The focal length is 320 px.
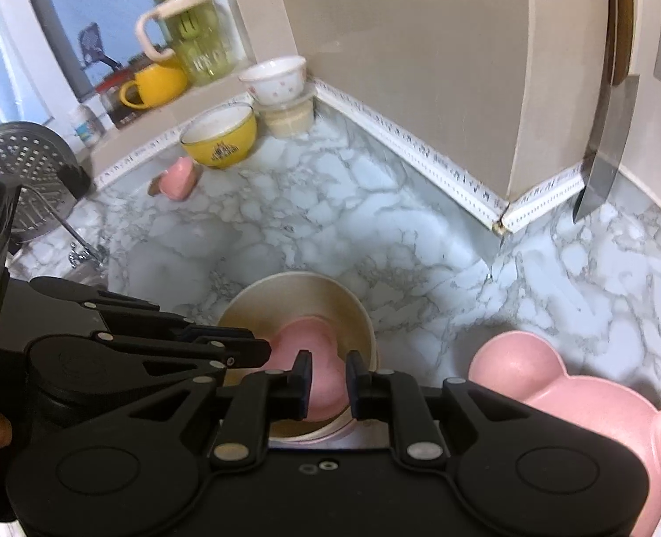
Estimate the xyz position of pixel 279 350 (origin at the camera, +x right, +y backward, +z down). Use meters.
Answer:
(-0.037, -0.230, 0.059)

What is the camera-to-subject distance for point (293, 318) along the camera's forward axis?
0.238 m

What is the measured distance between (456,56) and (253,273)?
0.300 metres

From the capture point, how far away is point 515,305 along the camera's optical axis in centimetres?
27.9

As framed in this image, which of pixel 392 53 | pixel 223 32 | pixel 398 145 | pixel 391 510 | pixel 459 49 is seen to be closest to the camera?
pixel 391 510

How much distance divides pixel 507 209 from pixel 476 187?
0.039 meters

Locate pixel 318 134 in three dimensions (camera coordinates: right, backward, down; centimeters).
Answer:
(-2.0, -52.3, -22.7)

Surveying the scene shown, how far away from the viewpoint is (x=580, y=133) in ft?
0.781

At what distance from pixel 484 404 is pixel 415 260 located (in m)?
0.264

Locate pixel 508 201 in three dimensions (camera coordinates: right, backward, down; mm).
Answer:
(159, -259, -61)

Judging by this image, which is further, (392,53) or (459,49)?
(392,53)

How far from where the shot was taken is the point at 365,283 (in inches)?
12.87

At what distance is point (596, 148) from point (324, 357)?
13.99 inches

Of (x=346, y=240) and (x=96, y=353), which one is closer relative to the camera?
(x=96, y=353)

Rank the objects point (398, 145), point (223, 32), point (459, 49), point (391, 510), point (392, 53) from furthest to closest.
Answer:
point (223, 32), point (398, 145), point (392, 53), point (459, 49), point (391, 510)

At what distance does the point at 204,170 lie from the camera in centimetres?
53.0

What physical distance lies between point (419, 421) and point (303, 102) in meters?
0.528

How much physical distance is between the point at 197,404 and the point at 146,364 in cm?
5.2

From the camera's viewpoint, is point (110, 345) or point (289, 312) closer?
point (110, 345)

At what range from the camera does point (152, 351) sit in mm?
121

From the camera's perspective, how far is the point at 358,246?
0.357 metres

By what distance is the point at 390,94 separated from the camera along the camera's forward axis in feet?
1.112

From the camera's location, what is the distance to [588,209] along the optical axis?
0.312 meters
